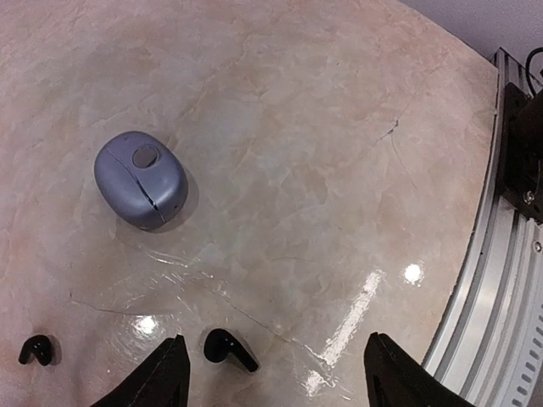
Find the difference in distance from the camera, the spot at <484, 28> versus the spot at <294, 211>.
0.146 metres.
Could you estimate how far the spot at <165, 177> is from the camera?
0.154 metres.
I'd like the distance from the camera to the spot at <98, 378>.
0.129 metres.
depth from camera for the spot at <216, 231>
0.173 metres.
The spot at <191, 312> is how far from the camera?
0.153 metres.
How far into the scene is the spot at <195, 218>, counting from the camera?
0.174 metres.
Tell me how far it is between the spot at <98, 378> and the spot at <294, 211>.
0.156 metres.
